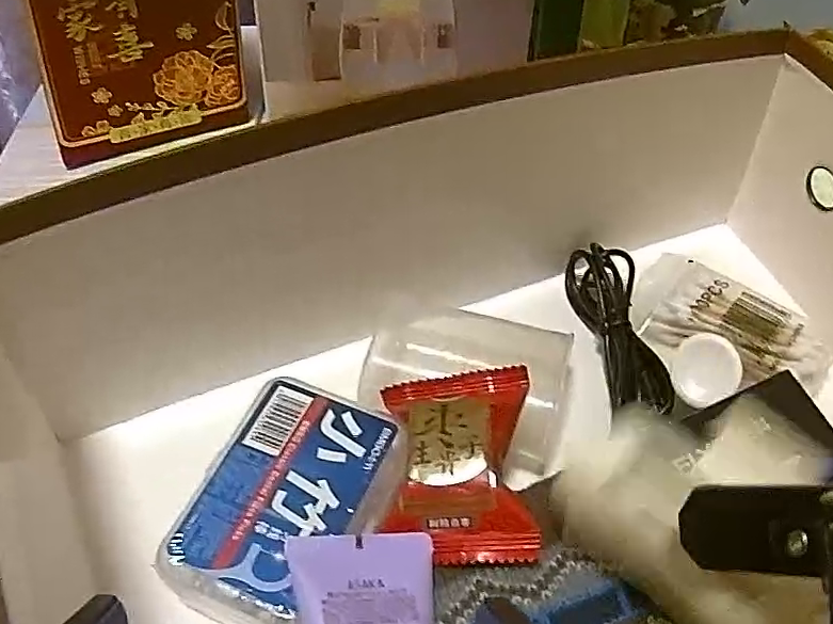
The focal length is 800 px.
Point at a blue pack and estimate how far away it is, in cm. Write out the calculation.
Position in the image: (307, 465)
Edge pixels: (218, 619), (347, 401)
Span in the image = √((347 - 218)² + (619 - 401)²) = 253 px
Real span ≈ 8.3 cm
Distance = focal length · real span / span in the image = 800 · 8.3 / 253 = 26.2 cm
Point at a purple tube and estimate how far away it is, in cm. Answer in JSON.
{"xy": [366, 590], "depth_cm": 22.6}
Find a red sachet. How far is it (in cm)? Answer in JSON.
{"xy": [461, 421], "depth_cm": 24.9}
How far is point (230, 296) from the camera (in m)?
0.274
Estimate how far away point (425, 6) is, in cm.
33.2
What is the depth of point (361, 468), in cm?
25.4
